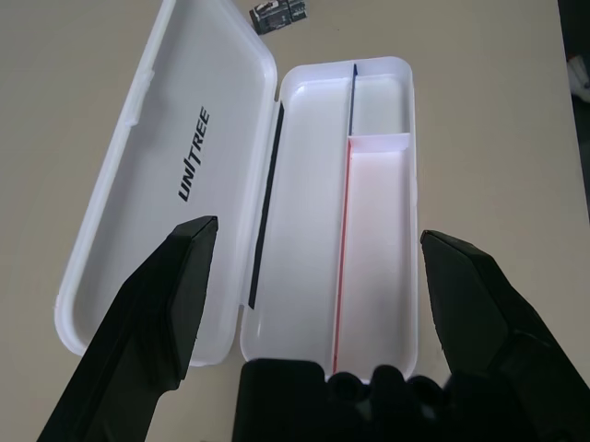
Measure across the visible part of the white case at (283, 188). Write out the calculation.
True size ~ 15.5 cm
Opposite edges: (99, 174), (415, 199)
Size in pixels = sqrt((415 - 99)**2 + (199 - 174)**2) = 317 px
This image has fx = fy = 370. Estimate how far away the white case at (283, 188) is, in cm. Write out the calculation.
Depth = focal length * true size / size in pixels = 370 * 15.5 / 317 = 18.1 cm
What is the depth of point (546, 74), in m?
0.215
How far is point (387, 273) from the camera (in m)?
0.190
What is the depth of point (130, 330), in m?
0.073
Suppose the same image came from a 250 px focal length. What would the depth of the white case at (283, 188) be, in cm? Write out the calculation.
Depth = focal length * true size / size in pixels = 250 * 15.5 / 317 = 12.2 cm
